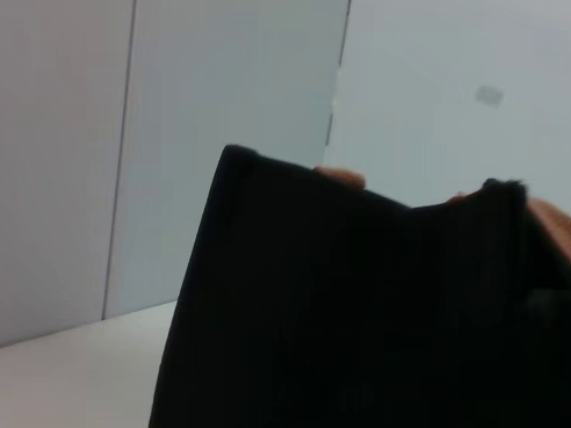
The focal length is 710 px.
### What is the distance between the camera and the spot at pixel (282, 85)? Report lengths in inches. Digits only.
32.6

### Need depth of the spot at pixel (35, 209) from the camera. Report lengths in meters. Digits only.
0.533

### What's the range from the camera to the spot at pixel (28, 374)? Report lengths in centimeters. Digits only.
49.4

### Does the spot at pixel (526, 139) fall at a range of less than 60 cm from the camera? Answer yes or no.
No

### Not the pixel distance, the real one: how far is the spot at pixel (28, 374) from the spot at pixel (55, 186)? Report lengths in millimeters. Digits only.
142

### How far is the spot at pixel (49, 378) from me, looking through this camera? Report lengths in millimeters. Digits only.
492

